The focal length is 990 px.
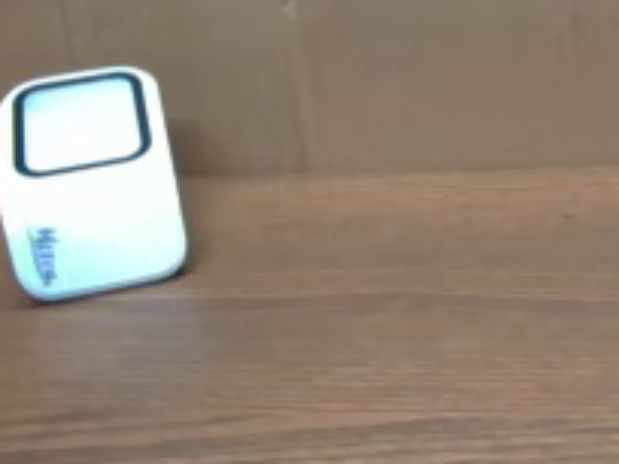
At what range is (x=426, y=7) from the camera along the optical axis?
1.953 feet

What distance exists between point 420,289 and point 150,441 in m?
0.16

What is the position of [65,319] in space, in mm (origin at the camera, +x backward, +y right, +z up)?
(-530, -123, -45)

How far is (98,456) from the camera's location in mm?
423

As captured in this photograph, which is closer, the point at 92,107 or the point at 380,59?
the point at 92,107

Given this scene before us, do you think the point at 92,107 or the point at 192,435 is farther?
the point at 92,107

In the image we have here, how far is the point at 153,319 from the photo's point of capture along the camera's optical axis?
51.7cm

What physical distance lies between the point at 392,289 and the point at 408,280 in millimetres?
12

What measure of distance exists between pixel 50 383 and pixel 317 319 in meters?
0.13

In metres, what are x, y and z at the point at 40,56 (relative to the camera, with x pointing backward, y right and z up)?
(-0.680, -0.176, 0.118)

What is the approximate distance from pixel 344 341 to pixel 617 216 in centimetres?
18.8

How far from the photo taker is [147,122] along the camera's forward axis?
22.23 inches

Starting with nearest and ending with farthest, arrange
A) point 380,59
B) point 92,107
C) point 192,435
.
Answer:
point 192,435
point 92,107
point 380,59

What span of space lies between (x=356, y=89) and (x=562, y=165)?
14.1 cm

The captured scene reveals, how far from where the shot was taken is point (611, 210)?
0.56m

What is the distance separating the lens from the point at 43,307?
0.55 m

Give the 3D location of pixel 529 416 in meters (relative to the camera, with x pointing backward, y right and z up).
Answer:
(-0.404, 0.092, -0.077)

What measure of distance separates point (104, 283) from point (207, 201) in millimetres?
119

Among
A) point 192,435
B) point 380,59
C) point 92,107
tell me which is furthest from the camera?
point 380,59

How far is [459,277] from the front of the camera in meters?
0.51

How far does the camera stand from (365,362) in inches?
17.94

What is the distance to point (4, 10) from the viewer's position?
670 millimetres
